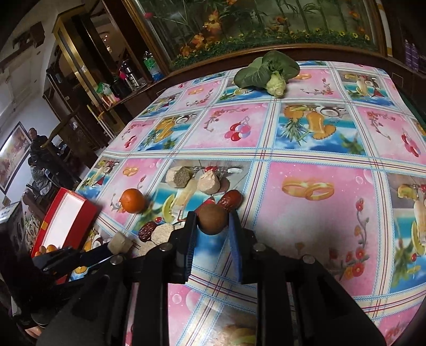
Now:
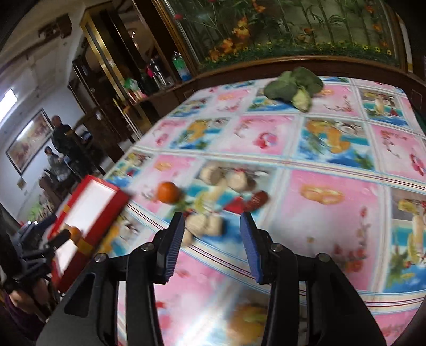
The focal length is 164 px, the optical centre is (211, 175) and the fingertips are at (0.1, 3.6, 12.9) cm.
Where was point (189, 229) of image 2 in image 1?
[155, 242]
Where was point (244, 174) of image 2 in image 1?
[215, 172]
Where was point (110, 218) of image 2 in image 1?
[82, 233]
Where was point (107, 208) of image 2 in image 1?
[77, 223]
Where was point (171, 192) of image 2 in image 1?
[136, 201]
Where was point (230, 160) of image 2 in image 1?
[200, 158]
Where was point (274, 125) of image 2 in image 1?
[247, 114]
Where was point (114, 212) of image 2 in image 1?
[85, 226]
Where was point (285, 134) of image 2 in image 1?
[259, 122]
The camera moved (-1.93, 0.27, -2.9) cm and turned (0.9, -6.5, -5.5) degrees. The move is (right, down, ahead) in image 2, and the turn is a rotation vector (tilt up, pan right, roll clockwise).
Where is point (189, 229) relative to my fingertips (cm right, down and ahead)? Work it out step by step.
Same point in image 1: (155, 242)
Lens distortion: too large to triangulate
Depth: about 18.1 cm
Right of the camera: about -2.5 cm
Down from the camera: about 6.2 cm
Offset = (right, down, depth) - fingertips = (-2.5, 6.2, 18.1) - (0.1, 3.6, 12.9) = (-2.6, 2.6, 5.2) cm
Between the fingers? no
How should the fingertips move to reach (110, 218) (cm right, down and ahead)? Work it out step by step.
Same point in image 1: (82, 233)
Lens distortion: too large to triangulate
Depth: about 25.6 cm
Right of the camera: about -18.8 cm
Down from the camera: about 8.1 cm
Offset = (right, down, depth) - fingertips = (-18.8, 8.1, 25.6) - (0.1, 3.6, 12.9) = (-18.9, 4.5, 12.7) cm
Between the fingers? no
